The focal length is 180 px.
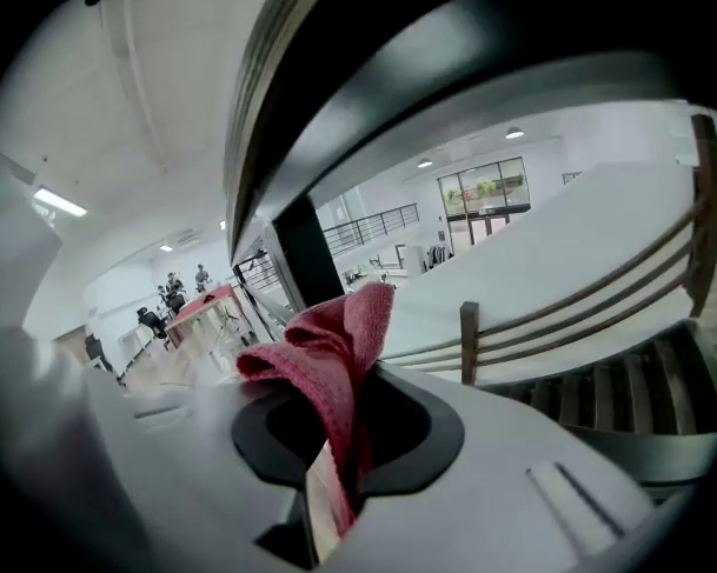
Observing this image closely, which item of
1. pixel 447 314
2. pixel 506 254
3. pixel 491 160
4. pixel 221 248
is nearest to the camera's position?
pixel 506 254

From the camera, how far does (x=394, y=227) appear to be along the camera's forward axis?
6.32 metres

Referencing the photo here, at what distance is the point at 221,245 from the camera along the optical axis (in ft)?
19.70

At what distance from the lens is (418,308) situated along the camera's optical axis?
1982 mm

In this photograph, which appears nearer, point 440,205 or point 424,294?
point 424,294

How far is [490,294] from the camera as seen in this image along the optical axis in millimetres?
1295

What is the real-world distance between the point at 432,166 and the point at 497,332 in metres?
6.25

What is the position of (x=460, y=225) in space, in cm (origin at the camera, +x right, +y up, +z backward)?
(399.0, 234.7, -617.2)

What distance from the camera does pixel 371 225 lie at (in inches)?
223.29

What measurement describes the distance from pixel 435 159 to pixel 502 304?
577.8cm

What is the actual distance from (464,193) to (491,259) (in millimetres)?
6142

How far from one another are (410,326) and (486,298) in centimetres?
105.2

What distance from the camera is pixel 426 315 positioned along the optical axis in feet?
6.31

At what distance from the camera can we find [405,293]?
2.04 meters

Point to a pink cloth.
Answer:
[333, 342]

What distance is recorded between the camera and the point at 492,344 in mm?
1417

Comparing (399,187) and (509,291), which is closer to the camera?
(509,291)

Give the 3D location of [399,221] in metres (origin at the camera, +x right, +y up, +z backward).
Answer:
(1.573, 2.456, -6.441)
